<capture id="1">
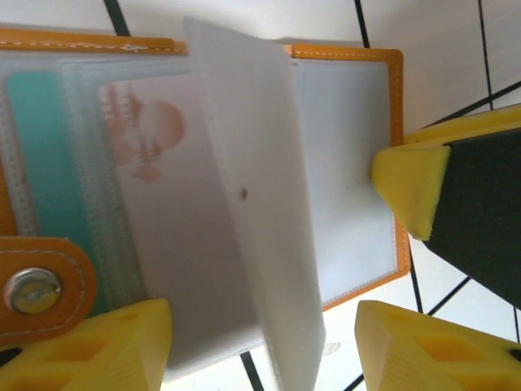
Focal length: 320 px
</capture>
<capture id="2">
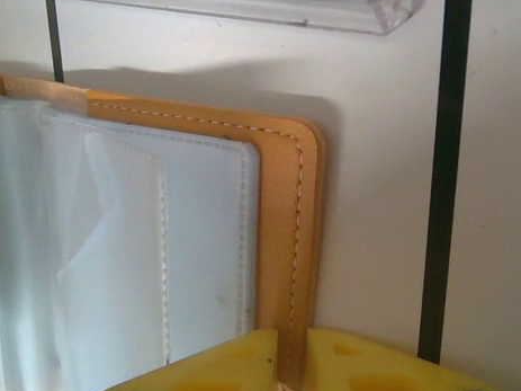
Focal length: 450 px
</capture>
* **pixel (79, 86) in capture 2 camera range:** 4.5 inches
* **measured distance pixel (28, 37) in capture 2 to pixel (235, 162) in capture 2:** 3.2 inches
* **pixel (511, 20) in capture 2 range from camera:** 2.4 inches
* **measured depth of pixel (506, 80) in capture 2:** 2.4 inches
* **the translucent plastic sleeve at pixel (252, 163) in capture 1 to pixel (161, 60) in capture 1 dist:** 1.6 inches
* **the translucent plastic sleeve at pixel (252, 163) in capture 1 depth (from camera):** 4.1 inches
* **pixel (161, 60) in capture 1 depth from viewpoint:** 3.7 inches
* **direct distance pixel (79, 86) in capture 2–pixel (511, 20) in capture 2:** 3.9 inches
